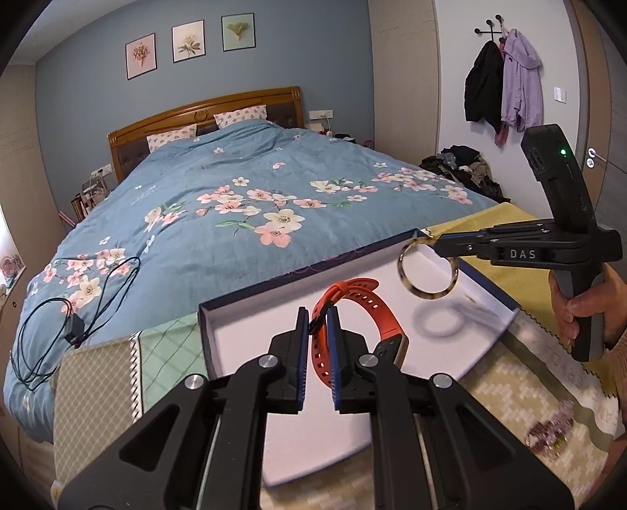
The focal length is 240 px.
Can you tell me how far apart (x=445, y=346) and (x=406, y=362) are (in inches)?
1.86

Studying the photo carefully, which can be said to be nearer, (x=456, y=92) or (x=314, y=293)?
(x=314, y=293)

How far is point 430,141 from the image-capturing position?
1813 mm

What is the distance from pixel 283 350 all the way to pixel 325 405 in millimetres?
123

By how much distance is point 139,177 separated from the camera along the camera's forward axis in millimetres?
1159

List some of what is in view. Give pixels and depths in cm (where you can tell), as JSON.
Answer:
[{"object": "patterned cloth", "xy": [509, 396]}, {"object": "orange watch band", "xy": [354, 314]}, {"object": "tortoiseshell bangle", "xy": [426, 270]}, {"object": "dark blue tray", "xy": [492, 290], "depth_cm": 22.8}, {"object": "beaded bracelet", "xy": [549, 431]}]

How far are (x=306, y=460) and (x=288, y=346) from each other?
12.6cm

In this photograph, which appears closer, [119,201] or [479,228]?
[479,228]

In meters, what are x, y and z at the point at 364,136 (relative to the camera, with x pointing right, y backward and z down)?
(0.543, -2.475, -1.317)

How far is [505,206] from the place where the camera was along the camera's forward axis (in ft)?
1.472

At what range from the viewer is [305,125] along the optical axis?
84.92 inches

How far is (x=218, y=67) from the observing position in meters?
1.532

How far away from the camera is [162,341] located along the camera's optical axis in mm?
219

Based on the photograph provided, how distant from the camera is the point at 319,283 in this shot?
0.282 metres

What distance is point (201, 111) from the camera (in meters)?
1.643

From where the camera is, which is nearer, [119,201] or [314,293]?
[314,293]

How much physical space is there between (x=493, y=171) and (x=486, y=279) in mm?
1678

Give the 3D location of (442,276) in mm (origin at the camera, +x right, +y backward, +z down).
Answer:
(167, -288, 32)
